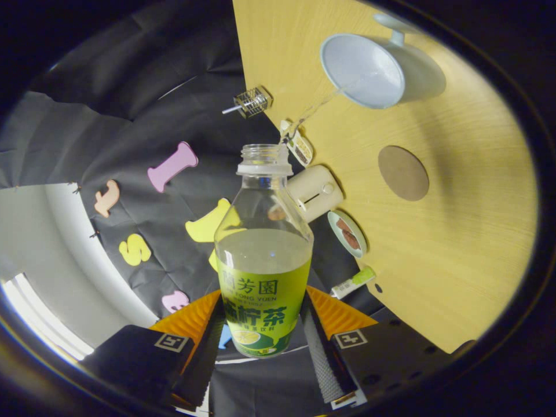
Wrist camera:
Along the viewing direction, how far away is the round brown coaster @ (403, 172)? 26.7 cm
distance from camera to the surface at (324, 259)? 80.1 cm
which is deeper the surface at (167, 273) or the small round dish @ (347, 233) The surface at (167, 273)
depth of the green-tipped tube @ (354, 282) 56.6 cm
Could you check which is nearer to the camera, the surface at (406, 188) or the surface at (336, 200)? The surface at (406, 188)
